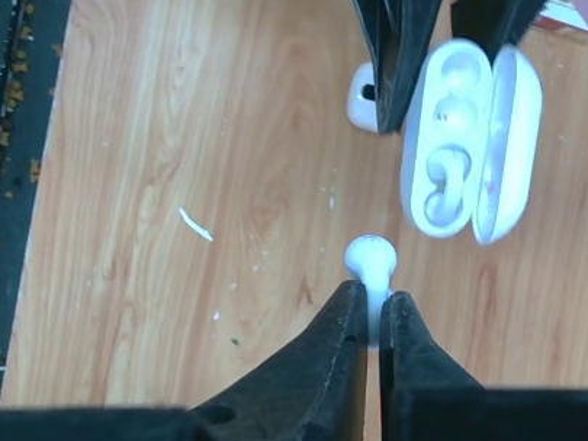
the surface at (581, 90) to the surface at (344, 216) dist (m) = 0.250
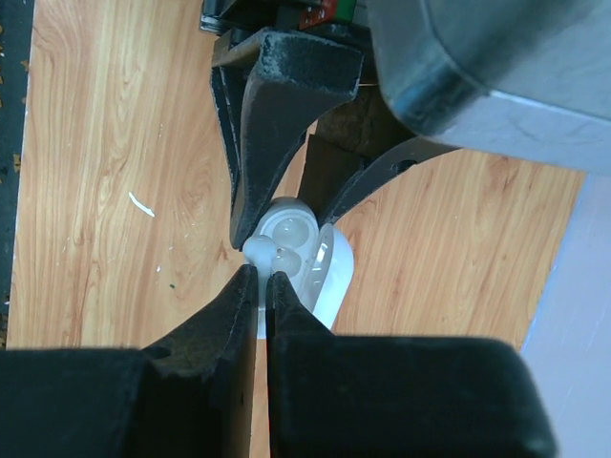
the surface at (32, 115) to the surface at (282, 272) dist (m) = 0.336
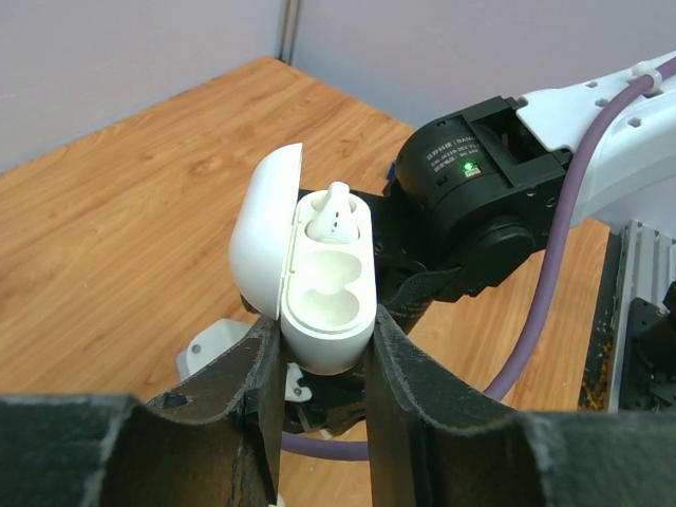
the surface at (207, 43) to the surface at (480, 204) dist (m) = 0.686
